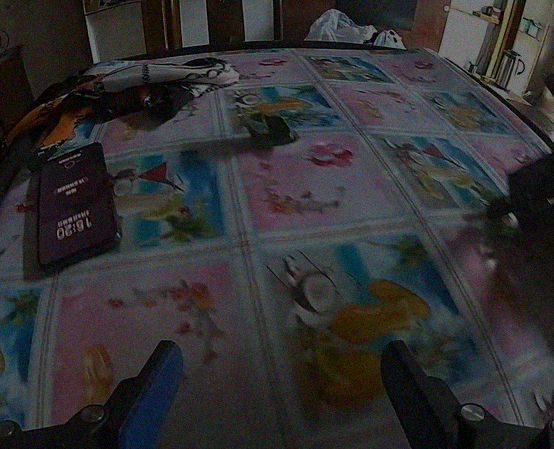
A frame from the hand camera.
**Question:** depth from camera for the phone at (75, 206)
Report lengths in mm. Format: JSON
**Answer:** {"estimate_mm": 255}

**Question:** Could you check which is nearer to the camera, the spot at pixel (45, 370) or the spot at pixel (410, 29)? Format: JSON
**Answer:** {"estimate": "spot at pixel (45, 370)"}

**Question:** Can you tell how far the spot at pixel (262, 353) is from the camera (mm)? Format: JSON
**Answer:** {"estimate_mm": 187}

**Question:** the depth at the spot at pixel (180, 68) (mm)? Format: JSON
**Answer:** {"estimate_mm": 395}

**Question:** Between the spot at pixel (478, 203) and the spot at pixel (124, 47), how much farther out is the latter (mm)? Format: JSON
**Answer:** {"estimate_mm": 945}

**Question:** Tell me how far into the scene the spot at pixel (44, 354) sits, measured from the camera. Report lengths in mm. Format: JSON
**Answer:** {"estimate_mm": 171}

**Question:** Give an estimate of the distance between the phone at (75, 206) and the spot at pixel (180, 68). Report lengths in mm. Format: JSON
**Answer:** {"estimate_mm": 241}

